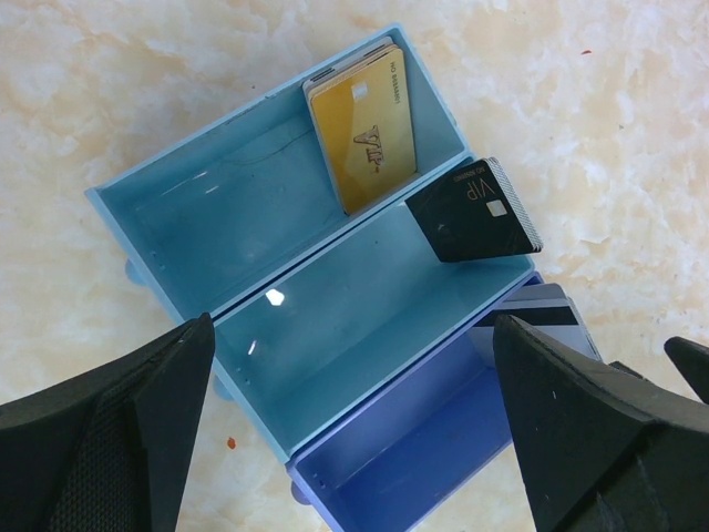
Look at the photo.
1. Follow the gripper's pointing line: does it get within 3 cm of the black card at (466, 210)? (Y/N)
N.
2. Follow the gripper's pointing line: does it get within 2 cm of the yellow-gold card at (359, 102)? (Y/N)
Y.
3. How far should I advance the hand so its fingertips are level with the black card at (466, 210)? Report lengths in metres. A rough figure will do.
The black card at (466, 210) is 0.11 m ahead.
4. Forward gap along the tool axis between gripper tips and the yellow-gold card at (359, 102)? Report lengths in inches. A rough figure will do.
Around 6 in forward.
